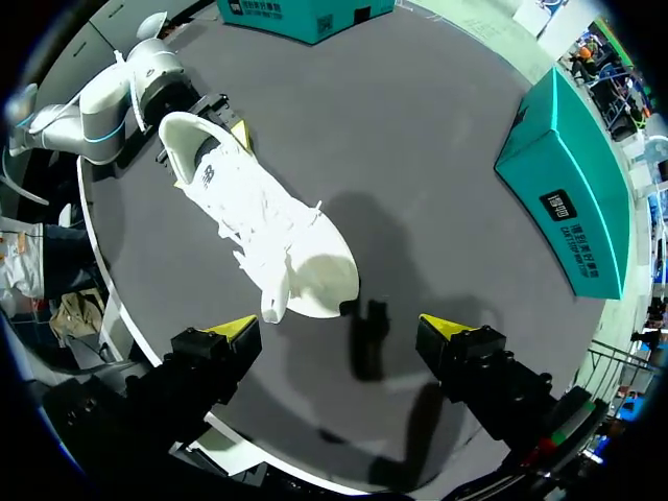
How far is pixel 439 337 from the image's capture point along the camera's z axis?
86mm

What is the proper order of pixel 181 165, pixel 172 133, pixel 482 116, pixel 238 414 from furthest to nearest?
pixel 482 116
pixel 238 414
pixel 181 165
pixel 172 133

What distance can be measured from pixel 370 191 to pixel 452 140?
16.2 centimetres

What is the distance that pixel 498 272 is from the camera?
26.2 cm

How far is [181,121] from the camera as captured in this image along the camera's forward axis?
16.5 centimetres

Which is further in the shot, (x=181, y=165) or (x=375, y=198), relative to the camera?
(x=375, y=198)

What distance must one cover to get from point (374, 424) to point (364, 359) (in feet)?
0.41

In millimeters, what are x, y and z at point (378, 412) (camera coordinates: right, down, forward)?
(57, 249, 244)

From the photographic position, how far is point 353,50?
302 mm

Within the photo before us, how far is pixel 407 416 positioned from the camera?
0.24 metres

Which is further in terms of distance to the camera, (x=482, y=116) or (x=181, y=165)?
(x=482, y=116)

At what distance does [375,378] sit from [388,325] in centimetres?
7.9

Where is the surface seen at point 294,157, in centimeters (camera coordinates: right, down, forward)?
(-5.9, -11.2, 27.9)

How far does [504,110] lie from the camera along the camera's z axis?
11.45 inches

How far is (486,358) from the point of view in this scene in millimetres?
60

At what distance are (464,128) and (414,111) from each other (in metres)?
0.09

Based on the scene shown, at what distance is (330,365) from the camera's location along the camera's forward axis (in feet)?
0.83
